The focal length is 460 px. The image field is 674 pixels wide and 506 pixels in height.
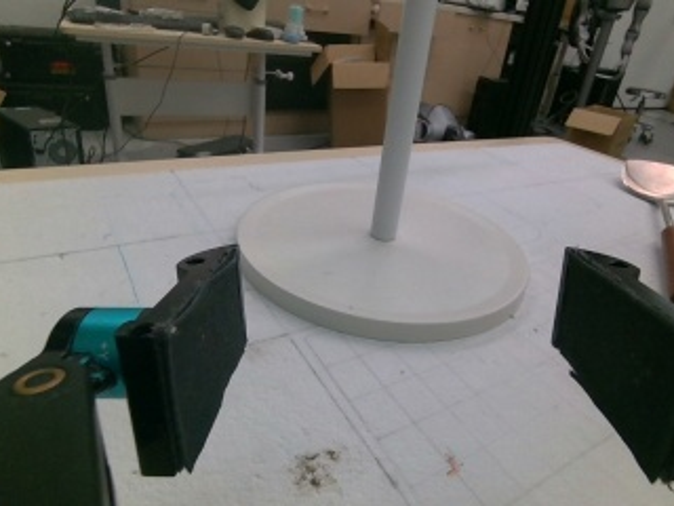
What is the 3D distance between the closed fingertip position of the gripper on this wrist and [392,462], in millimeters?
108

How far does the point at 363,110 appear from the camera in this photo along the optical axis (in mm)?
2357

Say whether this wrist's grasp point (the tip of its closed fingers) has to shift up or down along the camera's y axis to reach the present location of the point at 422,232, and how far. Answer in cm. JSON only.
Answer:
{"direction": "up", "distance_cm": 2.3}

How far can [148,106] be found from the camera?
6.348 feet

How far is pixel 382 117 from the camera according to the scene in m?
2.385

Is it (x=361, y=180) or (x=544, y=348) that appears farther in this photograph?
(x=361, y=180)

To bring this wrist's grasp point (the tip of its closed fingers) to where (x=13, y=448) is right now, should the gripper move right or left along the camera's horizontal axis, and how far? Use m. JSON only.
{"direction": "left", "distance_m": 0.049}

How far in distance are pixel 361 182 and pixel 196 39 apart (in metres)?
1.225

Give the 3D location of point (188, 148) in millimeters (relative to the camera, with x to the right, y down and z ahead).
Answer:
(-761, -537, 2382)

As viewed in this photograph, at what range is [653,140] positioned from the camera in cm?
368.6

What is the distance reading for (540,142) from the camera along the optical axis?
0.706m

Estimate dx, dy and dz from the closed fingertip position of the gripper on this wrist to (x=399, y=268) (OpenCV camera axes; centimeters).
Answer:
(2.7, 0.3, 18.8)

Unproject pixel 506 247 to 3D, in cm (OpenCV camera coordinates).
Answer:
(12.9, -0.4, 34.3)

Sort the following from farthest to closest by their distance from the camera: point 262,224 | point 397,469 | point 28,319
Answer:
point 262,224 → point 28,319 → point 397,469

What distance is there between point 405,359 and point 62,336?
0.188 m

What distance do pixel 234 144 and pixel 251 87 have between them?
1.456 ft

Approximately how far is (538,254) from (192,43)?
1.396m

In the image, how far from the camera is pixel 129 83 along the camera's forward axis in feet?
6.103

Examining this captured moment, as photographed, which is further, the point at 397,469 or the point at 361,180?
the point at 361,180

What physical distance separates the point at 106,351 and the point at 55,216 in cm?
32.2

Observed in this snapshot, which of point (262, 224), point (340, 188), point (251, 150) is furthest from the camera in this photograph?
point (251, 150)

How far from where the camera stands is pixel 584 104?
11.305ft

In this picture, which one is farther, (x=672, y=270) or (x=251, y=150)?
(x=251, y=150)

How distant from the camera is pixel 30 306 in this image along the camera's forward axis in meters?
0.253

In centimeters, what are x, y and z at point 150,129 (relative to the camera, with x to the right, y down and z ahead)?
(-101.5, -67.3, 253.2)

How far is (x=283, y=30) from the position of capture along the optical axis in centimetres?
176.4

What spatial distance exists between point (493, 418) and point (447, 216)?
0.206 metres
